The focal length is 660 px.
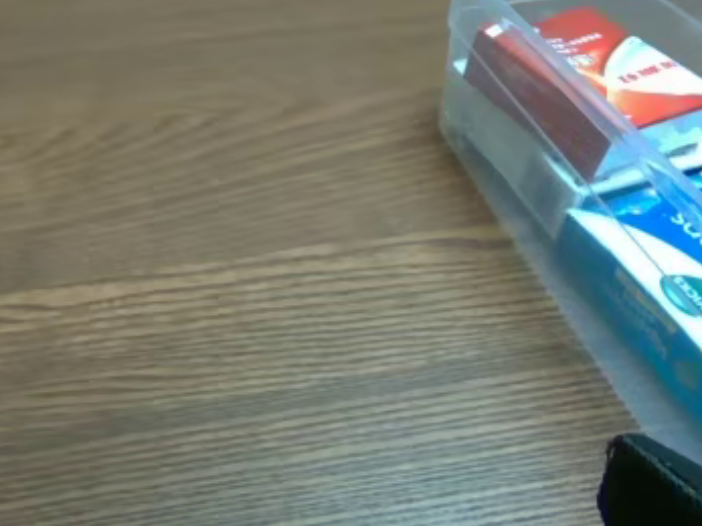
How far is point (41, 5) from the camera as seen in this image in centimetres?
45.6

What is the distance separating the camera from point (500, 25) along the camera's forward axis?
0.286m

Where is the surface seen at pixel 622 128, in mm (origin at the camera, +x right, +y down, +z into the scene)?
(88, -44, 221)

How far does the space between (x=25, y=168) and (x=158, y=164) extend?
7.1 centimetres

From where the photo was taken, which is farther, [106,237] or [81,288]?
[106,237]

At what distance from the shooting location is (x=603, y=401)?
26.5 centimetres

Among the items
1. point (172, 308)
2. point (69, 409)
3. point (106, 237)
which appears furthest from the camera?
point (106, 237)

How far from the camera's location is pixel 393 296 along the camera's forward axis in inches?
11.48

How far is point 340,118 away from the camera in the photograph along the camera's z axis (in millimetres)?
378

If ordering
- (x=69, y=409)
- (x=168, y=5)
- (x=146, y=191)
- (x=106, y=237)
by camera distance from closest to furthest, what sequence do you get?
(x=69, y=409) → (x=106, y=237) → (x=146, y=191) → (x=168, y=5)

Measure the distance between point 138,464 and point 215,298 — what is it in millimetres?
79

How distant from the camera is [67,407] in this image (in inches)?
9.59

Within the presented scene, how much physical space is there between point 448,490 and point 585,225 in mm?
121

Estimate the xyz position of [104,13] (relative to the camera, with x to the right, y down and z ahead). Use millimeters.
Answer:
(-178, -180, 450)

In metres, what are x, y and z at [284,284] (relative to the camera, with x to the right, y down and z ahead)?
(-0.030, 0.009, 0.292)

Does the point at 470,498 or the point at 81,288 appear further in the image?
the point at 81,288

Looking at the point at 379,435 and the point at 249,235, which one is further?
the point at 249,235

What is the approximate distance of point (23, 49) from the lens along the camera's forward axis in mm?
413

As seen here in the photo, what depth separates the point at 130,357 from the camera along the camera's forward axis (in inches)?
10.27

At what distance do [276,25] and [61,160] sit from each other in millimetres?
187

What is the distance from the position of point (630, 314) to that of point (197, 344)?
171 millimetres

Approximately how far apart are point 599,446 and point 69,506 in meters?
0.189

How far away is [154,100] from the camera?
0.381 meters
